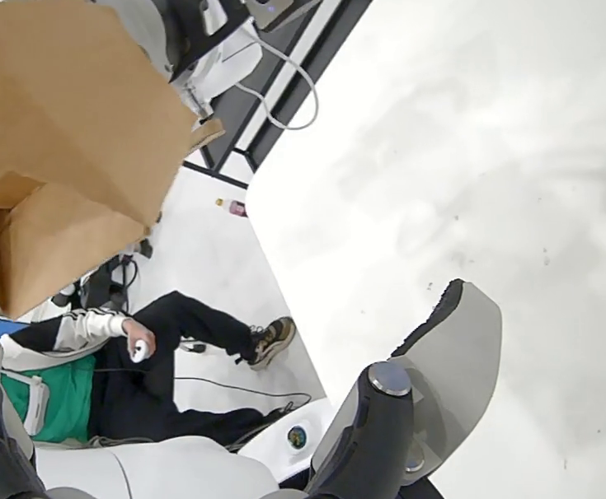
[request] What distance separates the spot at pixel (534, 94) from the camera?
1: 184.8 centimetres 2: 38.3 centimetres 3: 84.1 centimetres
[reply] 2
[request] Need depth of the spot at pixel (190, 28) from the camera.
1: 11.4 centimetres 2: 24.1 centimetres
[reply] 2
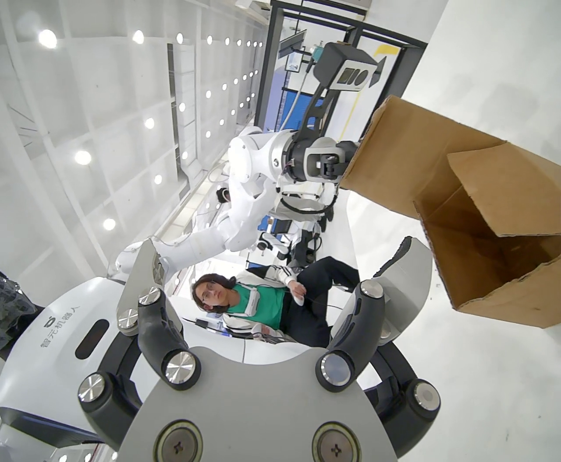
[request] What distance separates the spot at pixel (250, 310) from the camera?
1: 125.0 centimetres 2: 519.9 centimetres 3: 254.9 centimetres
[reply] 1
[request] Need depth of the spot at pixel (230, 303) from the camera.
1: 68.8 centimetres 2: 123.8 centimetres
[reply] 2
